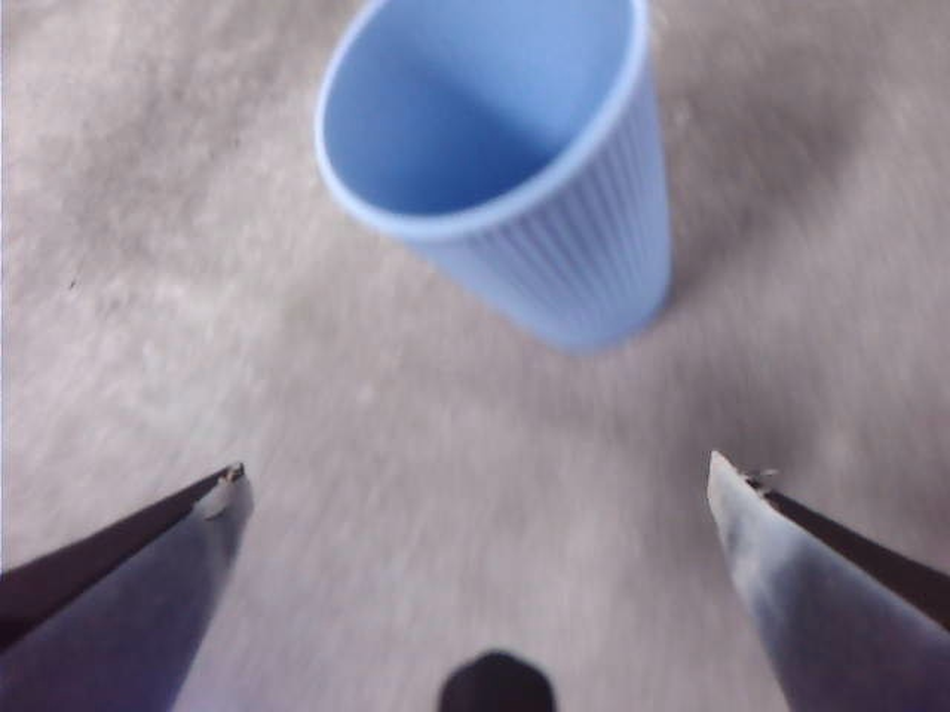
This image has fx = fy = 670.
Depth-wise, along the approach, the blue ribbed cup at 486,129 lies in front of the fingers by 10.3 cm.
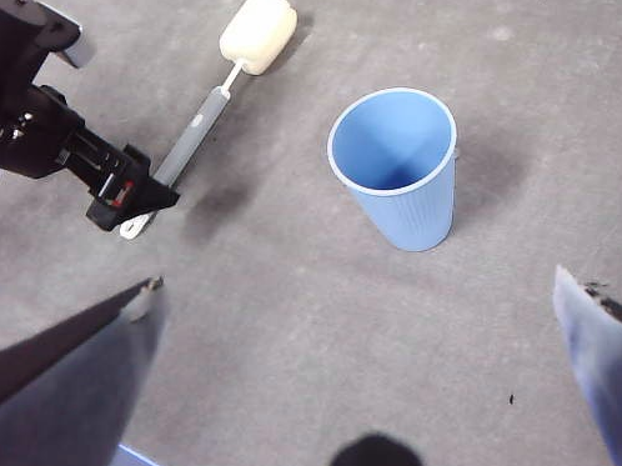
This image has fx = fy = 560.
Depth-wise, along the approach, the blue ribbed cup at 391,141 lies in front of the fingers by 27.0 cm.
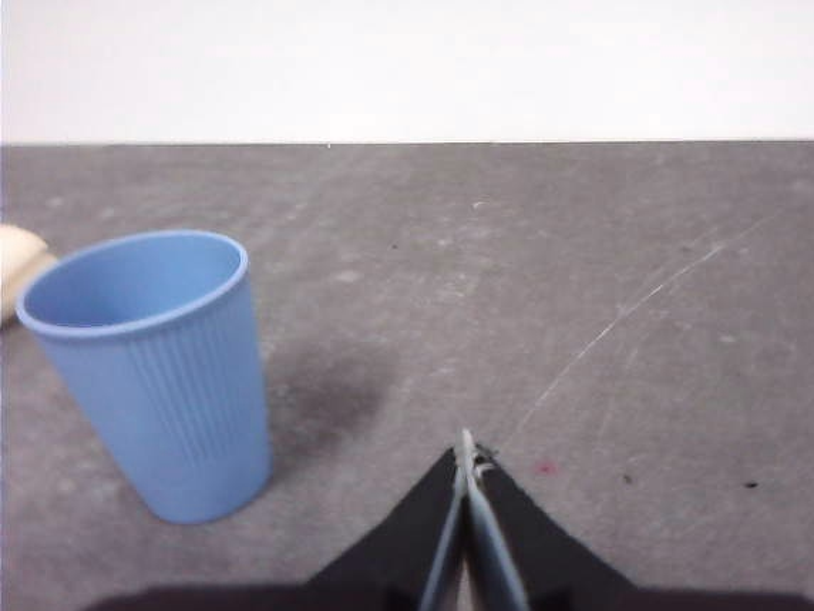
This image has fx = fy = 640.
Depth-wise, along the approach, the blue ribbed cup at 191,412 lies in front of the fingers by 10.2 cm.
